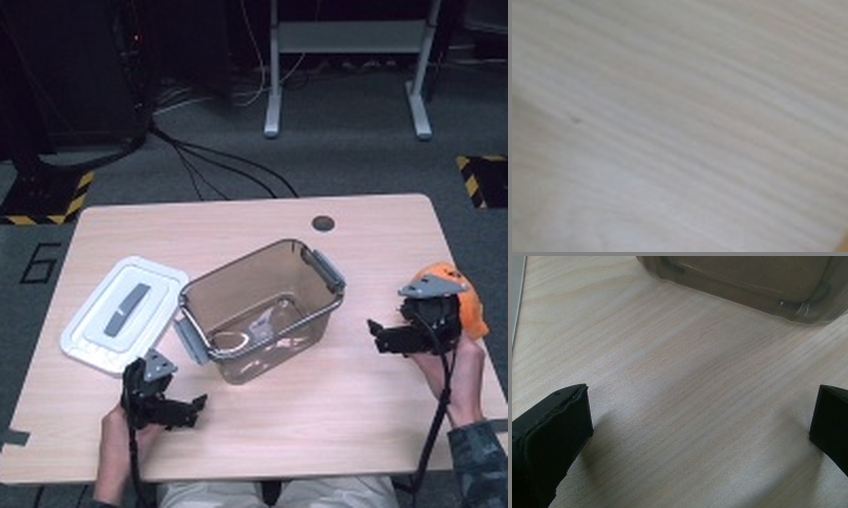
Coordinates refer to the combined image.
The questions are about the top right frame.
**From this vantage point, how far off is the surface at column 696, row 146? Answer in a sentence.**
Its depth is about 259 mm.

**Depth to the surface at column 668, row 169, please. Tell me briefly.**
247 mm.

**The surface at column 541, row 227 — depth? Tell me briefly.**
217 mm, roughly.

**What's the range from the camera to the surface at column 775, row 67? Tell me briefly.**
Somewhere near 301 mm.

